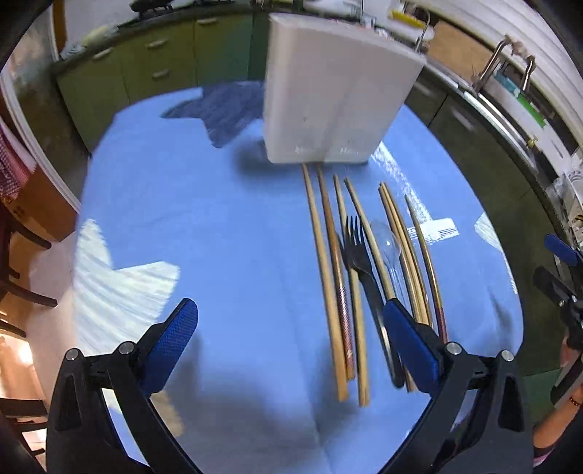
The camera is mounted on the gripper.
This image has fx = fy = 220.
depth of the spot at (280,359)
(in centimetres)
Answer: The spot at (280,359) sits about 15.7 centimetres away.
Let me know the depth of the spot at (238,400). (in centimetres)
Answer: Looks like 13.7 centimetres.
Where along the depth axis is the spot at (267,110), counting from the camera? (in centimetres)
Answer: Looks like 19.8 centimetres.
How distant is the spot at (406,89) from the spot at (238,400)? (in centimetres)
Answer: 31.4 centimetres or so.
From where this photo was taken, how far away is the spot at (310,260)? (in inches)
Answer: Around 7.8 inches.
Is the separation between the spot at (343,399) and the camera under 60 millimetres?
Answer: No
